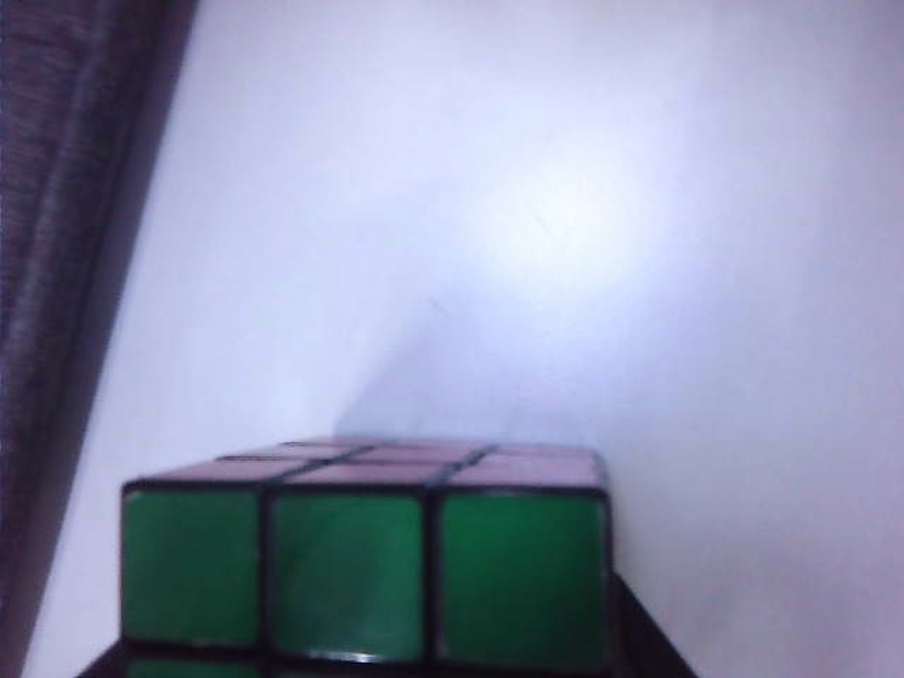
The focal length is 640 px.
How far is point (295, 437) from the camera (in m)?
0.137
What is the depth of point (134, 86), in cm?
14.6
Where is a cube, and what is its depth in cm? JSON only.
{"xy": [346, 540], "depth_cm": 7.3}
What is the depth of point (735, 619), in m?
0.114
